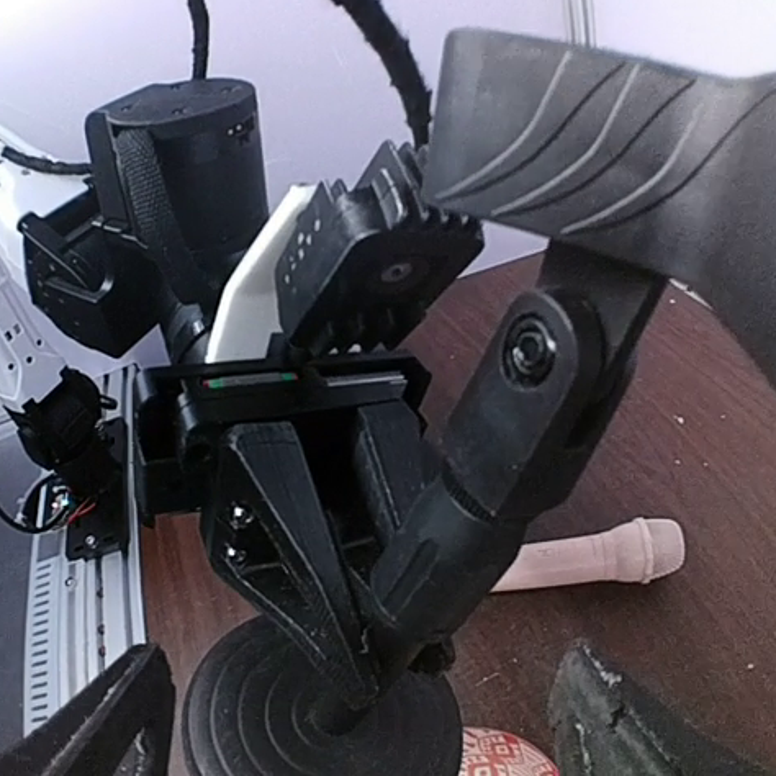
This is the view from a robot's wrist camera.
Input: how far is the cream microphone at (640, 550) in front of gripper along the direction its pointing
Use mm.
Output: The cream microphone at (640, 550) lies ahead of the gripper tips, along the gripper axis, by 205 millimeters.
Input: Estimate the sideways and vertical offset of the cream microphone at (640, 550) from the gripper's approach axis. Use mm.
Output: To center the cream microphone at (640, 550) on the tool axis, the gripper moves 202 millimeters to the right and 162 millimeters down.
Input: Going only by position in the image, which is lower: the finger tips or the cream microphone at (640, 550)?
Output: The finger tips are lower in the image.
